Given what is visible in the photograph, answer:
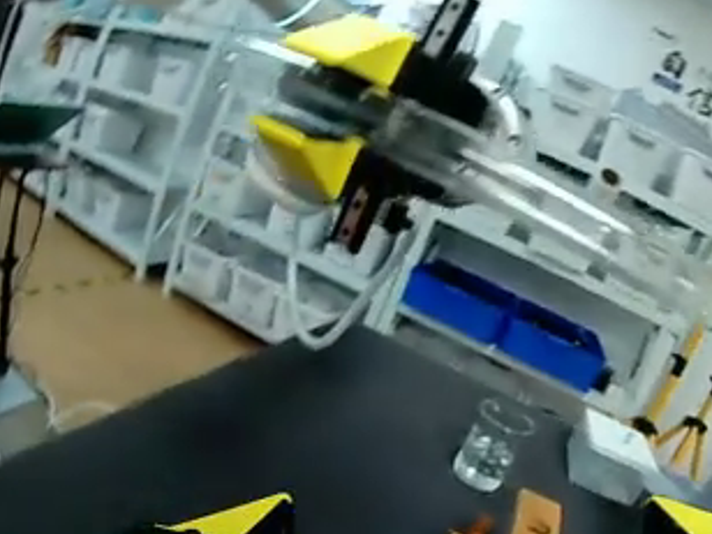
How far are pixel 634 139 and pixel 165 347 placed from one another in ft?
6.978

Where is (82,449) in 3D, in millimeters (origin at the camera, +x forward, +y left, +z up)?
(326, 227, -131)

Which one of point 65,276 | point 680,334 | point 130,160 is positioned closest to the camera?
point 680,334

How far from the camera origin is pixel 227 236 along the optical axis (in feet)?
9.058

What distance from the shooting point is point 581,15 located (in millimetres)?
2136

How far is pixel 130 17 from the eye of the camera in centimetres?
271.0

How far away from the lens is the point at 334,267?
219.7 centimetres

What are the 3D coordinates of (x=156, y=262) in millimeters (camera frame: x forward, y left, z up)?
(2686, 1174, 57)

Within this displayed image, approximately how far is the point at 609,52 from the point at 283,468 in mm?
2505

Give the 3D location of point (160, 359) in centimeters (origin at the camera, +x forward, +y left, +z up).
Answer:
(191.9, 83.7, -35.3)

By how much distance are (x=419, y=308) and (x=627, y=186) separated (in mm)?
967

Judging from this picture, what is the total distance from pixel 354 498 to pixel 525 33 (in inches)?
98.37

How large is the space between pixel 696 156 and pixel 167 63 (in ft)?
8.715

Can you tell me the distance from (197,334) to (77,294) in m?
0.681

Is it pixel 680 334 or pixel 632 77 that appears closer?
pixel 680 334

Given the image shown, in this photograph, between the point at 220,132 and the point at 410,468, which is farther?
the point at 220,132

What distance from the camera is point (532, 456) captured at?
0.576m

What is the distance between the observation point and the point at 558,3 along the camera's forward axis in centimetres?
217.8

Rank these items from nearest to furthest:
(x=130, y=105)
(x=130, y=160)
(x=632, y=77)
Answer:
(x=632, y=77)
(x=130, y=160)
(x=130, y=105)

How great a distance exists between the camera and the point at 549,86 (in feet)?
6.034

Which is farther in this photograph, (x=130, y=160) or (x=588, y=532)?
(x=130, y=160)

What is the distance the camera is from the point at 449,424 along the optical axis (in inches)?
23.57

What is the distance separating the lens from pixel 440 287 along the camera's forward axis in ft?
6.292
